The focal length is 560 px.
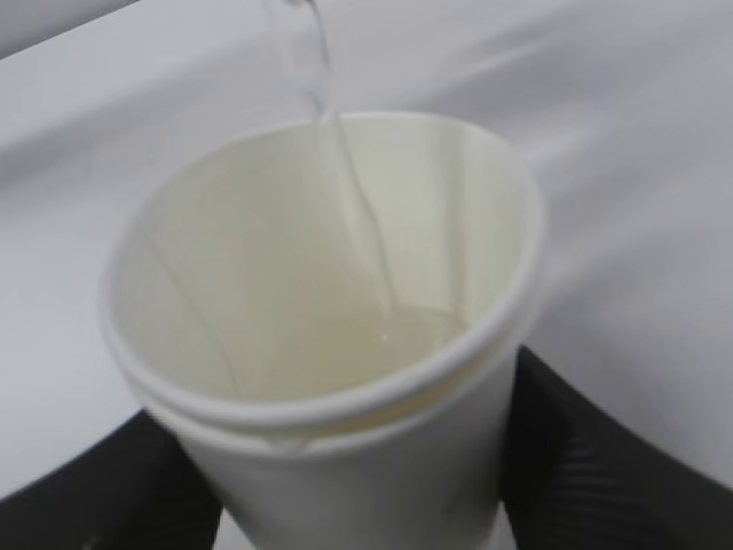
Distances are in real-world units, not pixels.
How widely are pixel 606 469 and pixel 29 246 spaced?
1.078 feet

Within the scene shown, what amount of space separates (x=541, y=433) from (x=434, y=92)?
252 millimetres

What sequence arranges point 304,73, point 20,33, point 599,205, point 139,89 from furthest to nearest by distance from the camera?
point 20,33
point 139,89
point 304,73
point 599,205

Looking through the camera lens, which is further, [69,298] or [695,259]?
[69,298]

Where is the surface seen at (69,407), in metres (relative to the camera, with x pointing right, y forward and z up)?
(-0.116, 0.220, -0.059)

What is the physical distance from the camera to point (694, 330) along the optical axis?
0.559 ft

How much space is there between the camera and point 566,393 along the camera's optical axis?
0.297 feet

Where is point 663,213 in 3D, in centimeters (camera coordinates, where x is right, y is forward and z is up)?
(10.7, 20.6, 1.5)

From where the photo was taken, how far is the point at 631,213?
0.210m

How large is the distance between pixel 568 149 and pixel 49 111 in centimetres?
41.2

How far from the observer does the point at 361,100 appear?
33.1cm

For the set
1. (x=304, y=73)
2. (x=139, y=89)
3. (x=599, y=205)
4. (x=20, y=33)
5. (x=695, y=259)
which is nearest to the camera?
(x=695, y=259)

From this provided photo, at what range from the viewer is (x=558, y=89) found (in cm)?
28.1

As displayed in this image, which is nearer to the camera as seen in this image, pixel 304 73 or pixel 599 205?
pixel 599 205

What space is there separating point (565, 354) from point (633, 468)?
10.7 centimetres

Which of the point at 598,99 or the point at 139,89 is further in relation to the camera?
the point at 139,89

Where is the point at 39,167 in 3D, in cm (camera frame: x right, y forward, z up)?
(-22.5, 38.7, 5.9)

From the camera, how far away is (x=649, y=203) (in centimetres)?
21.1

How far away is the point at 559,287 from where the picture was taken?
0.195 m

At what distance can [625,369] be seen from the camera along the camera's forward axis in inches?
6.59

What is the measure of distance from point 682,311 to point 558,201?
0.067m

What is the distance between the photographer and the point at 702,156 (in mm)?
221

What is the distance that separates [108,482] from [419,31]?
35.9 cm
